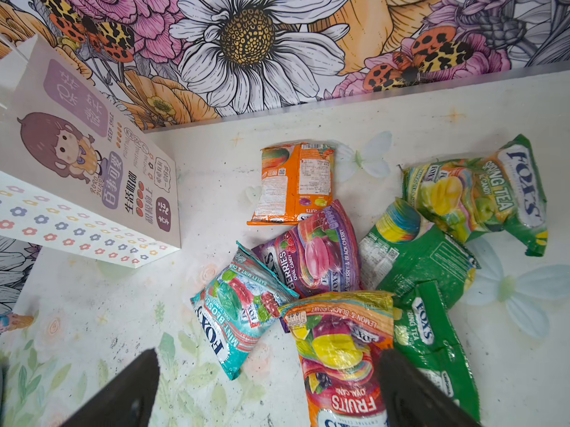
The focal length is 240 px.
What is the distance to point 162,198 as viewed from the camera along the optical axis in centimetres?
45.0

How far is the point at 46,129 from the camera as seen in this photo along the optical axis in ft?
0.885

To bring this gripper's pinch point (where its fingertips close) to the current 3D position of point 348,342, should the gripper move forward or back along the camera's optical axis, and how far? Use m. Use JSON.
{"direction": "forward", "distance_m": 0.140}

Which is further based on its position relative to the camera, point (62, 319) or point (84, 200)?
point (62, 319)

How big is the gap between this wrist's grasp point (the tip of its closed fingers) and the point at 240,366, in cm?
27.3

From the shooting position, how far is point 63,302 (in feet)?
1.576

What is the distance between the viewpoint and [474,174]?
0.291 meters

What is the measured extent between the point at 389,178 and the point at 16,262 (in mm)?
901

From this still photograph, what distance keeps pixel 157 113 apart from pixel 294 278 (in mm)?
542

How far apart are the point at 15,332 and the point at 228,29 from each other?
755 mm

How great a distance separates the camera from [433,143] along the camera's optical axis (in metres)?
0.380

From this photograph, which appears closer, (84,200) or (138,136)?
(84,200)

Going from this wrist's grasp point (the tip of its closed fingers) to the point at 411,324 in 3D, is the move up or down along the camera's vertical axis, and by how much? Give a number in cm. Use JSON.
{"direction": "down", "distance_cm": 5.1}

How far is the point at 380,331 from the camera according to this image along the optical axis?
0.229 meters

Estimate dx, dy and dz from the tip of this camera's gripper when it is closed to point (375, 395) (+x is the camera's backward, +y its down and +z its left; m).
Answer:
(-0.128, 0.102, -0.091)

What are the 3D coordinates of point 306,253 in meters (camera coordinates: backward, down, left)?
(-0.324, 0.052, -0.028)

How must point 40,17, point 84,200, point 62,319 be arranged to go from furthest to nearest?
point 62,319 → point 40,17 → point 84,200

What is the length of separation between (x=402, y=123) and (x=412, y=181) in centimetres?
11.7

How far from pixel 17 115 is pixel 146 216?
189 millimetres

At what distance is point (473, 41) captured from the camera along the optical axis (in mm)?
382

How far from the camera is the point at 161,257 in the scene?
44.8 centimetres

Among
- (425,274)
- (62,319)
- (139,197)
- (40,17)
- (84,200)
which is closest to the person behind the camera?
(425,274)

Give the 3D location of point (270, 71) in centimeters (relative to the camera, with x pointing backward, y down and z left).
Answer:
(-45.8, -24.6, 2.9)

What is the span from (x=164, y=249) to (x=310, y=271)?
0.283m

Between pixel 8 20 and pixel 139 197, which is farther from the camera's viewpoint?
pixel 8 20

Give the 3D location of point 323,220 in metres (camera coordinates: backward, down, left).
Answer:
(-0.331, 0.011, -0.051)

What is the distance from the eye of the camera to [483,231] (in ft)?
0.900
